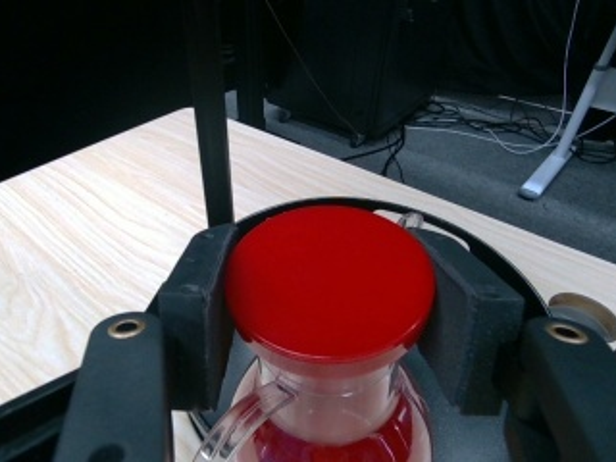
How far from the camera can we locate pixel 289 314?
0.248 ft

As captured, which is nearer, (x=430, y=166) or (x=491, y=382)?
(x=491, y=382)

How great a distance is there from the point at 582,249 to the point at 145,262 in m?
1.483

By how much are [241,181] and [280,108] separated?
171.7cm

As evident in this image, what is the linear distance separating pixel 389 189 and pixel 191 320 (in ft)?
1.371

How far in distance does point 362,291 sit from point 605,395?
0.038 meters

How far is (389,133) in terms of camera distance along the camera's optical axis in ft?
6.400

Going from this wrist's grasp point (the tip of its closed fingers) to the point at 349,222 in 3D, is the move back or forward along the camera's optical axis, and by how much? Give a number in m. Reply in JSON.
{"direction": "back", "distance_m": 0.019}

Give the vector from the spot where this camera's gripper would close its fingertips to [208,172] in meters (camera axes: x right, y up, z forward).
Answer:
(-0.071, 0.047, 0.176)

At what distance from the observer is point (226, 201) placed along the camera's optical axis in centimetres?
31.2

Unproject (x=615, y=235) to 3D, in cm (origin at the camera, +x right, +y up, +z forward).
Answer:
(103.9, -1.6, 147.8)

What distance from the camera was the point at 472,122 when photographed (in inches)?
82.69

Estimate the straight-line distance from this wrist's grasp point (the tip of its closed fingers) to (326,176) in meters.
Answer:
0.381

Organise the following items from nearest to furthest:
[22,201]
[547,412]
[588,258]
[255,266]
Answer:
[547,412], [255,266], [588,258], [22,201]

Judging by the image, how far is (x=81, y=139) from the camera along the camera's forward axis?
94.7cm

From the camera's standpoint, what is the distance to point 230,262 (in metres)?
0.086

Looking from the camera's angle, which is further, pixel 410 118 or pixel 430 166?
pixel 410 118

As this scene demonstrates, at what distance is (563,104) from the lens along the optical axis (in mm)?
1960

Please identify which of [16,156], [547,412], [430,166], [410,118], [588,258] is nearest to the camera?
[547,412]

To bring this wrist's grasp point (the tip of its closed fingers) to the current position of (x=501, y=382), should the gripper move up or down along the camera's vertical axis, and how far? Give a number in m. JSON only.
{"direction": "down", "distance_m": 0.020}

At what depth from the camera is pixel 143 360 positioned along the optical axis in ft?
0.193

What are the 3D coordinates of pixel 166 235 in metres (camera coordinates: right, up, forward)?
(-0.134, -0.005, 0.389)

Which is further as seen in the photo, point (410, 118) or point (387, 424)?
point (410, 118)

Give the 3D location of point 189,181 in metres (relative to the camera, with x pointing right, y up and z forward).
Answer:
(-0.134, 0.055, 0.464)

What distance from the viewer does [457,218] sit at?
17.05 inches

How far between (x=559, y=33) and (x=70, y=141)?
6.446 feet

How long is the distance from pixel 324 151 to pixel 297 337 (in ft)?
5.822
